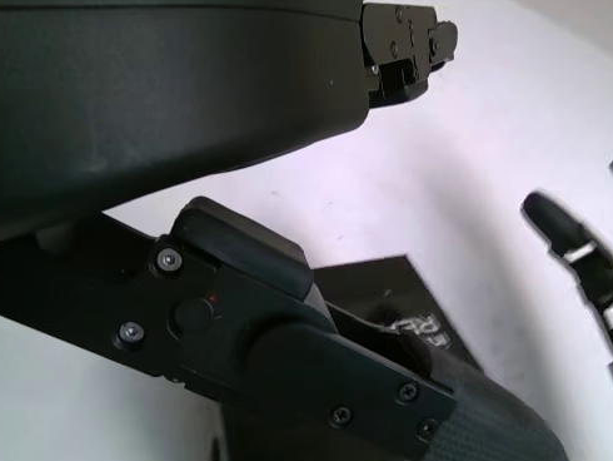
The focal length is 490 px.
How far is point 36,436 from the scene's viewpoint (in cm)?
17.9

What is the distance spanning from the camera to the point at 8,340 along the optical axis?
18.7 cm

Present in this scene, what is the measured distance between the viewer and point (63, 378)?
0.19 m

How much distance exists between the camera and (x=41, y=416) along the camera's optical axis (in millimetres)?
182

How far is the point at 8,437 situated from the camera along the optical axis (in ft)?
0.58

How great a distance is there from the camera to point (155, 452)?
193mm

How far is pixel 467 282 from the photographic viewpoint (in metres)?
0.30

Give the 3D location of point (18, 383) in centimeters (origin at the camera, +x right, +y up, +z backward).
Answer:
(-10.6, -5.6, -18.3)

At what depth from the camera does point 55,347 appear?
0.19 meters

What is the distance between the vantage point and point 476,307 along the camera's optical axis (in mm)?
292

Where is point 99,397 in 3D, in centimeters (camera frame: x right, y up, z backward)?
(-8.0, -6.5, -19.3)
